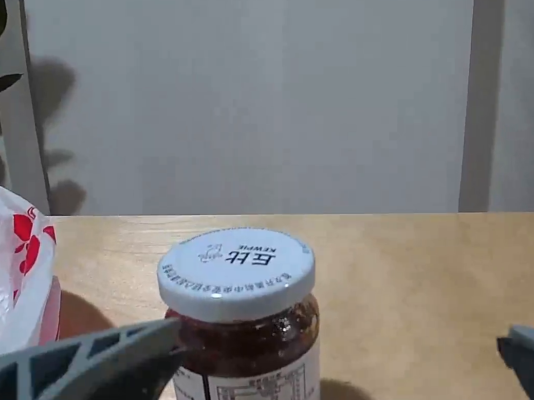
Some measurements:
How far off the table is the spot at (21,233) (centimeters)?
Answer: 8.4
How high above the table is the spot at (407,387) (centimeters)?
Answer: 0.0
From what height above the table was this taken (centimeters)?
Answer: 17.7
